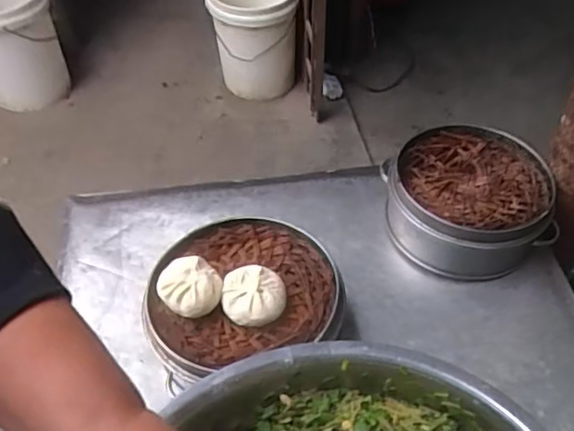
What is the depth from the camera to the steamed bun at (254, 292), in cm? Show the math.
Opposite edges: (221, 296), (287, 296)
Physical size parallel to the image plane: about 6.3 cm
Size in the image = 287 - 221 = 66 px
Focal length: about 560 px
Distance from the camera = focal length * physical size / size in the image = 560 * 6.3 / 66 = 53.5 cm
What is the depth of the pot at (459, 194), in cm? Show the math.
Opposite edges: (386, 203), (555, 203)
Physical size parallel to the image plane: about 21.0 cm
Size in the image = 555 - 386 = 169 px
Distance from the camera = focal length * physical size / size in the image = 560 * 21.0 / 169 = 69.6 cm
